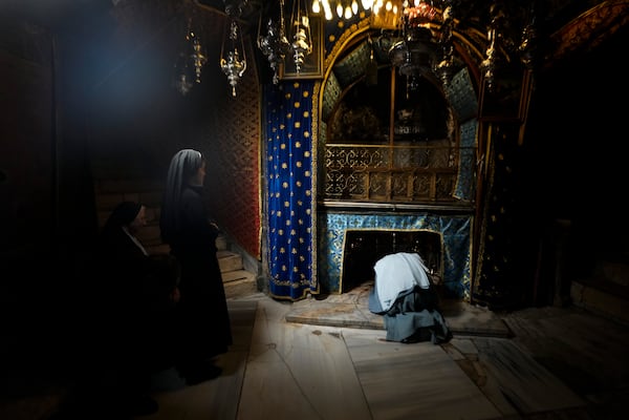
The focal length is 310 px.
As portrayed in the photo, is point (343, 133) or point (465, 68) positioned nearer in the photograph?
point (465, 68)

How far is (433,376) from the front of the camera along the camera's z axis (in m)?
3.13

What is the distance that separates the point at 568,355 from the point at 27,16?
262 inches

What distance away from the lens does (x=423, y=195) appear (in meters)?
5.01

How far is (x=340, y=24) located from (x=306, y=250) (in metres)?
3.29

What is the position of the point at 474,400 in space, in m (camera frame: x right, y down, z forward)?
(1.45, 1.72, 2.79)

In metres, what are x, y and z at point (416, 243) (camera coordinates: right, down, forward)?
(1.95, 0.63, 5.89)

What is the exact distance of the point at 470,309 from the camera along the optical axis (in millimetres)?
4465

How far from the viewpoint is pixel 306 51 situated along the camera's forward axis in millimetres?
3020

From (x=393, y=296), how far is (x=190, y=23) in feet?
12.8

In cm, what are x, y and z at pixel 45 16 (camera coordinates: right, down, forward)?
(-270, -195, 310)

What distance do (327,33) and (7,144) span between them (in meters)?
3.89

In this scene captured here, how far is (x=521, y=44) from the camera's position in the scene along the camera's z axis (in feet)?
9.95

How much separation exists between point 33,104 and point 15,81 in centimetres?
24

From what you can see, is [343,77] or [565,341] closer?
[565,341]

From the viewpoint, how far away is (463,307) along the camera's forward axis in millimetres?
4527

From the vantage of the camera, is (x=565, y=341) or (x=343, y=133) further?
(x=343, y=133)

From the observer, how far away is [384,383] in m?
3.02

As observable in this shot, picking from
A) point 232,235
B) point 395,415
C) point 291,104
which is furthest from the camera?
point 232,235

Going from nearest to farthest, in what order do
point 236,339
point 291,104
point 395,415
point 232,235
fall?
point 395,415, point 236,339, point 291,104, point 232,235

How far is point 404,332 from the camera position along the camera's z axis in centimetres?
376

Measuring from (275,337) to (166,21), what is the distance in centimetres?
414

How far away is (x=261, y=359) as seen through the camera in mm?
3387
